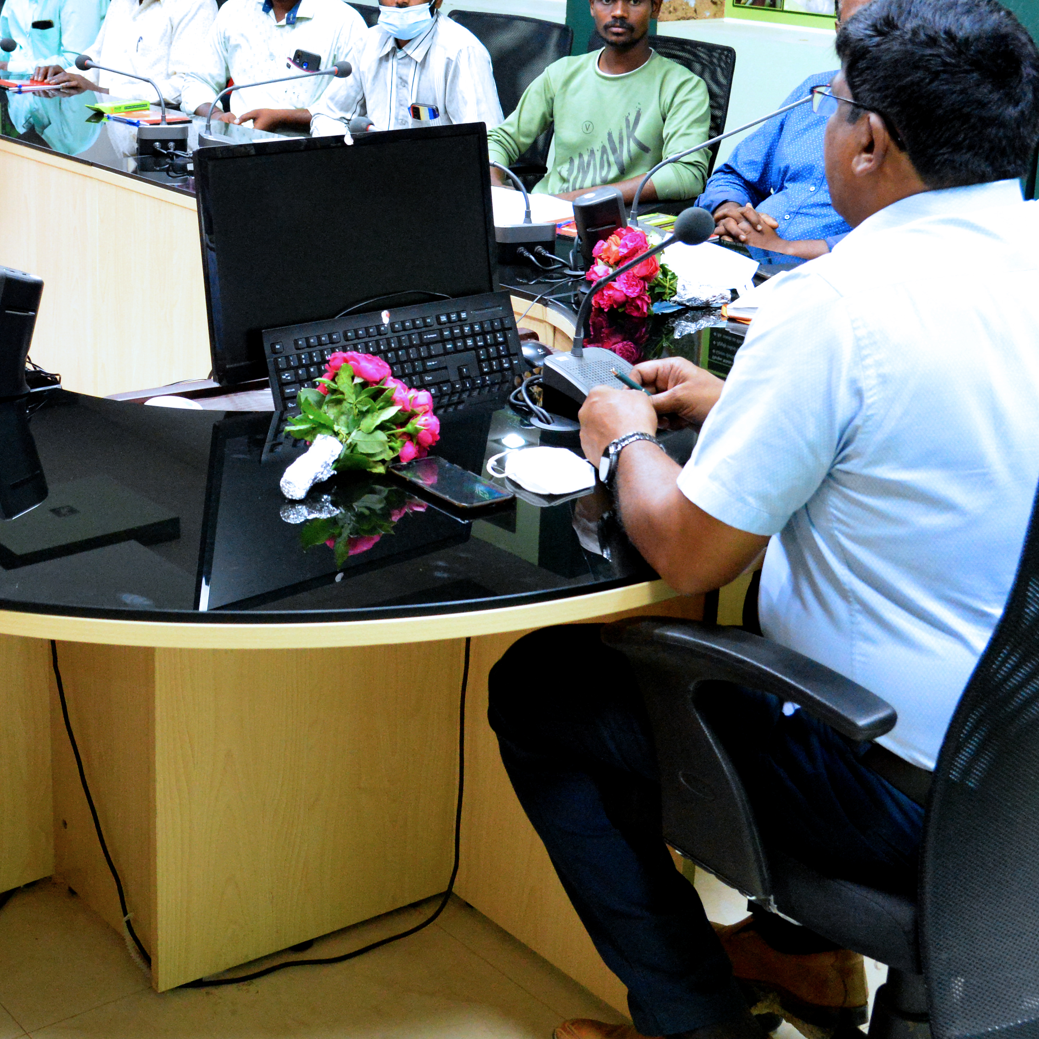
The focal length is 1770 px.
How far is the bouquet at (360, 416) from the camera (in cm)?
228.0
